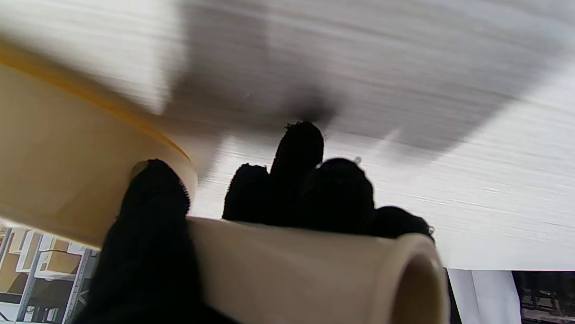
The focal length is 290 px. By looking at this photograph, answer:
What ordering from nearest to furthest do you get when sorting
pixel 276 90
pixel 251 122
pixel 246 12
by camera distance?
pixel 246 12, pixel 276 90, pixel 251 122

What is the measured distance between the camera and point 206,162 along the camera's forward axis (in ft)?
0.562

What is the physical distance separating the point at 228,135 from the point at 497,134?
0.105 meters

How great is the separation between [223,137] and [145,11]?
0.067 meters

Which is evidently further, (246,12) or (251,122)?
(251,122)

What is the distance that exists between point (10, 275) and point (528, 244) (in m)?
0.963

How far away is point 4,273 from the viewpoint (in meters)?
0.642

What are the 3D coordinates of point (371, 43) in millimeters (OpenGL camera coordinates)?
(20, 28, -69)

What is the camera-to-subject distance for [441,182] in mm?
145

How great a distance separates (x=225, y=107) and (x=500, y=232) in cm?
25.3

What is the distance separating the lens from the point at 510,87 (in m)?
0.075

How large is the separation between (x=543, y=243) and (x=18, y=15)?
0.369 m

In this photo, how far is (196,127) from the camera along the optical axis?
12.8 centimetres

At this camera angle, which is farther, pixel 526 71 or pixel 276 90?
pixel 276 90

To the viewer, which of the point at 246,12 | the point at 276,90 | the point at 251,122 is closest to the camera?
the point at 246,12

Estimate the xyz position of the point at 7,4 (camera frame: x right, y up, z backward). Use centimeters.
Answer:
(-7.2, 4.0, -7.6)

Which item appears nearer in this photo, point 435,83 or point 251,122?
point 435,83

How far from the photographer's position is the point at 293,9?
64mm

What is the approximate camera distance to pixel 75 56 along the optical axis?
3.62 inches

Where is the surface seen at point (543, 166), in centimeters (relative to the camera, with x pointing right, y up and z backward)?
(10.4, -0.2, -11.2)

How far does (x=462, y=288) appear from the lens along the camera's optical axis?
2.147ft

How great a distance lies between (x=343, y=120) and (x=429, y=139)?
34 millimetres

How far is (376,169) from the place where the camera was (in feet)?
0.464
